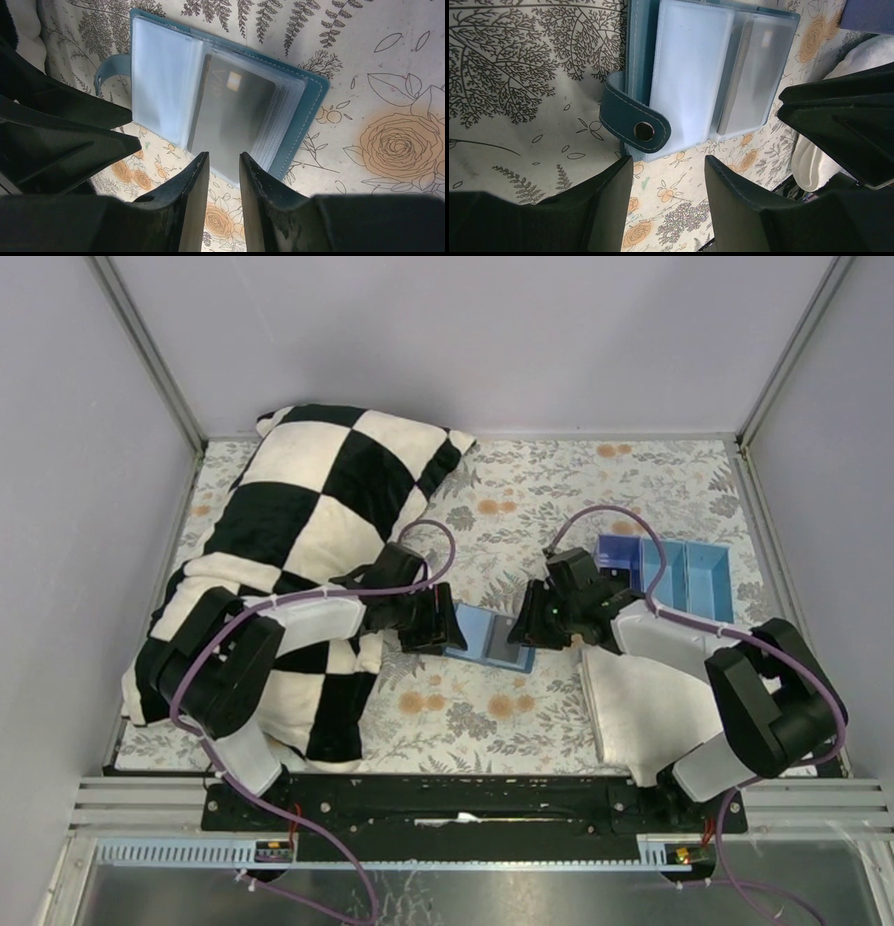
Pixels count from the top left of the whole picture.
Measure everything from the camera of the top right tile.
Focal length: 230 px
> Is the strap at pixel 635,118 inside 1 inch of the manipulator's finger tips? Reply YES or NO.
NO
